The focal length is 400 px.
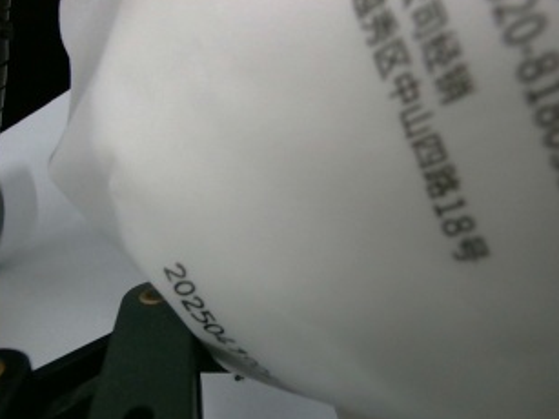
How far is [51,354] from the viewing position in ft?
0.594

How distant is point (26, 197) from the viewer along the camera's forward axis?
27.4 centimetres

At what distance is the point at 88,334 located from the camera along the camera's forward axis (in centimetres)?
18.1

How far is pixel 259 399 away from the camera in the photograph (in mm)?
138

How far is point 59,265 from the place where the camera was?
0.218 meters

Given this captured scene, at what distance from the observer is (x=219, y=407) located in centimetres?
14.1

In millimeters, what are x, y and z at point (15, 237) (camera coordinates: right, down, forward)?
(-160, 17, 249)

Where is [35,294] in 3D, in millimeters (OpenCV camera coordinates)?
(-125, 43, 210)

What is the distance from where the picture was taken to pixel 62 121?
33.1 cm

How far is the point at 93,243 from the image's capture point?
8.64 inches

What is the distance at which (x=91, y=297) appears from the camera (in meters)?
0.194
